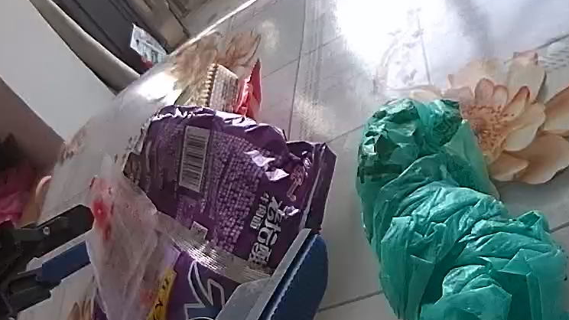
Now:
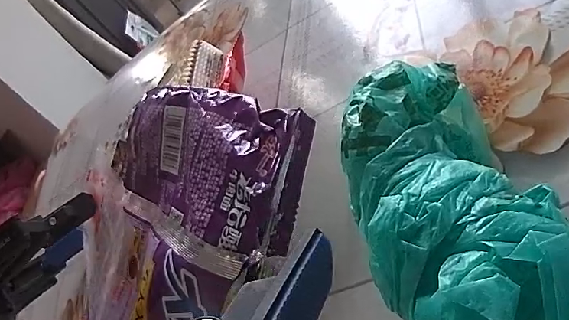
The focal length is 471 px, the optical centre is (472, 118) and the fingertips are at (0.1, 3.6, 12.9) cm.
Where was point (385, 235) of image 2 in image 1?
[396, 250]
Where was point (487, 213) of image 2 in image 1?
[485, 233]
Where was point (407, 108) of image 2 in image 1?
[416, 140]
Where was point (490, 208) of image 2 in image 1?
[488, 229]
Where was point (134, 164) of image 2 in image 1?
[149, 178]
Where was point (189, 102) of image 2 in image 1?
[213, 126]
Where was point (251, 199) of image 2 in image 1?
[282, 220]
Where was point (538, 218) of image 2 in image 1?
[529, 239]
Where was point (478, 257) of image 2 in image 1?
[476, 270]
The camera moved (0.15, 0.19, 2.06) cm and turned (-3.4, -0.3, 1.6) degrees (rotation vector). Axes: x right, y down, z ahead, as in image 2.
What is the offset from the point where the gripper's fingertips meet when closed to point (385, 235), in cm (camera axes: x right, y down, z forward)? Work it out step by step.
Match in image 1: (396, 250)
Lens distortion: small
Corrected for the turn = (396, 250) rotated by (3.4, 0.3, -1.6) degrees = (403, 222)
Parallax in x = 403 - 385 = 18 px
Pixels from centre = 403 - 472 = -69 px
Depth = (focal length · move right - pixels from centre · move ahead) / parallax = (471 · 0.15 - (-69) · 2.06) / 18 = (70.65 - (-142.14)) / 18 = 212.79 / 18 = 11.8 cm
Right of the camera = (x - centre x) · depth / focal length = (385 - 472) · 11.8 / 471 = -2.2 cm
Down from the camera = (y - centre y) · depth / focal length = (235 - 118) · 11.8 / 471 = 2.9 cm
From the fingertips = (right, down, depth) - fingertips = (-2.2, 2.9, 11.8) - (0.1, 3.6, 12.9) = (-2.3, -0.7, -1.1) cm
Between the fingers? maybe
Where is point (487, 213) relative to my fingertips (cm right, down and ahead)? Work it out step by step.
Match in image 1: (485, 233)
Lens distortion: too large to triangulate
Depth by eye ≈ 11.3 cm
Right of the camera = (x - centre x) · depth / focal length = (487 - 472) · 11.3 / 471 = 0.4 cm
Down from the camera = (y - centre y) · depth / focal length = (213 - 118) · 11.3 / 471 = 2.3 cm
From the fingertips = (right, down, depth) - fingertips = (0.4, 2.3, 11.3) - (0.1, 3.6, 12.9) = (0.3, -1.3, -1.6) cm
Between the fingers? maybe
